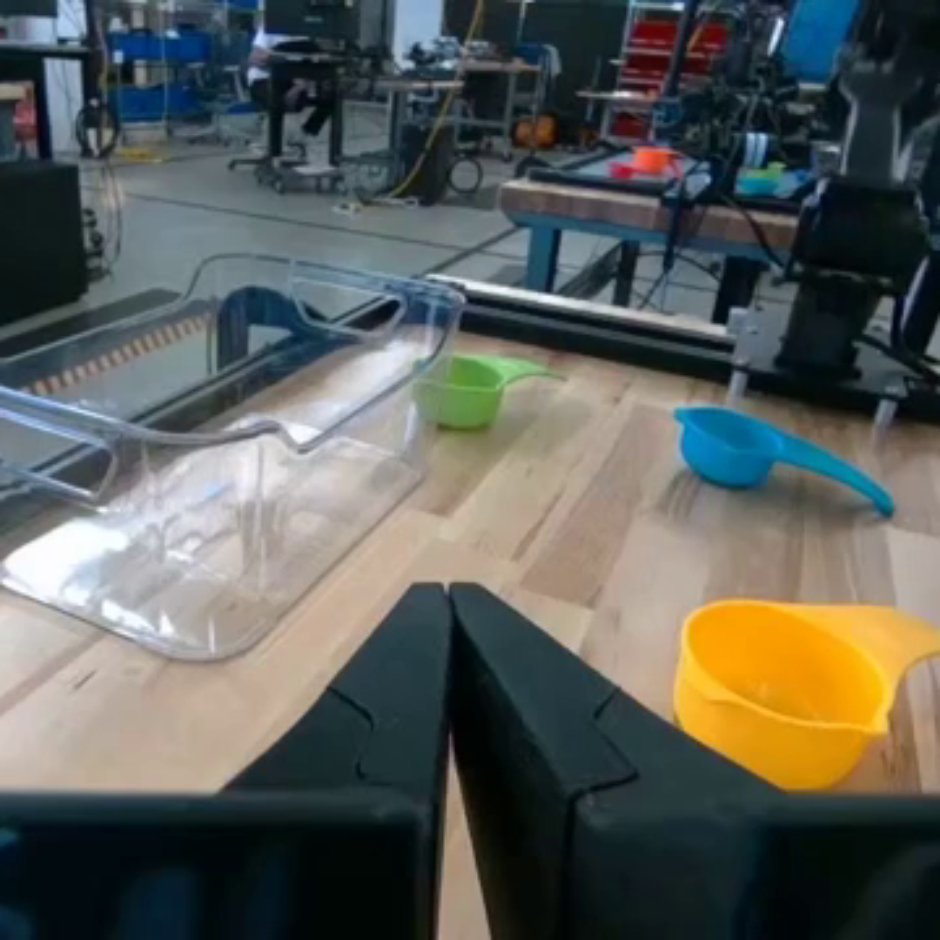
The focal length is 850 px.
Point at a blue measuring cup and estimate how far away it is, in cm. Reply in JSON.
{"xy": [732, 445], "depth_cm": 54.4}
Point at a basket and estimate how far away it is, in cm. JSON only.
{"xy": [189, 447], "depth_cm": 30.4}
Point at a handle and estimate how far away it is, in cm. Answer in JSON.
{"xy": [797, 453], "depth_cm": 51.9}
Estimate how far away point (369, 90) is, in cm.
451.2
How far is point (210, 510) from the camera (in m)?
0.34
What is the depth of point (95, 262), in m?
3.41
